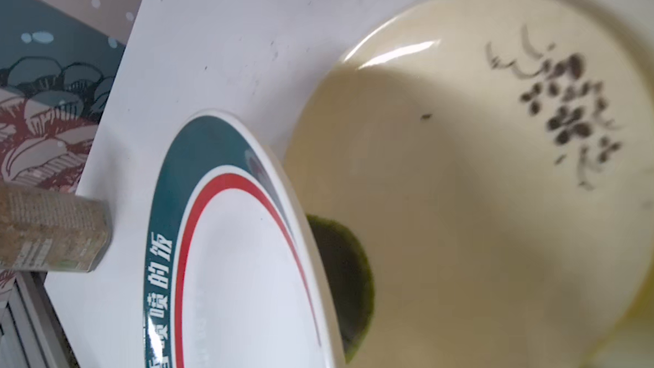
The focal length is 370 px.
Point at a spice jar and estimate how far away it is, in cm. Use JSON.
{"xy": [4, 224], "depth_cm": 26.1}
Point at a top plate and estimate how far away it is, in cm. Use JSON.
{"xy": [476, 144], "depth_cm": 14.8}
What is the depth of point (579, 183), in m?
0.126
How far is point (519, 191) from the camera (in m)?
0.137
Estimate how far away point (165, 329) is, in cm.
22.0
